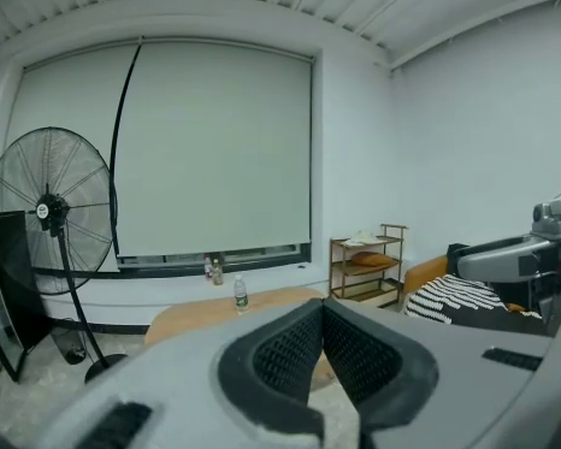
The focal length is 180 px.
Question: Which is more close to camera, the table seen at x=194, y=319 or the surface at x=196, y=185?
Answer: the table seen at x=194, y=319

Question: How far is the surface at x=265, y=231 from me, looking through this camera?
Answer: 5.6 ft

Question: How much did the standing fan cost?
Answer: The photo doesn't show the fan's price, so I can't tell.

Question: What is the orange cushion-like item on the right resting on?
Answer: A wooden shelf unit

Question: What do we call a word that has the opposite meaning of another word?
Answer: It is called an antonym.

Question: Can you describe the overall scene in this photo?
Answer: The photo shows a white-walled room with a large window covered by pale roller blinds. A big black fan stands on the left, and a wooden shelf unit and a seat with a striped cloth are on the right. Dark gripper fingers reach into the view from the bottom.

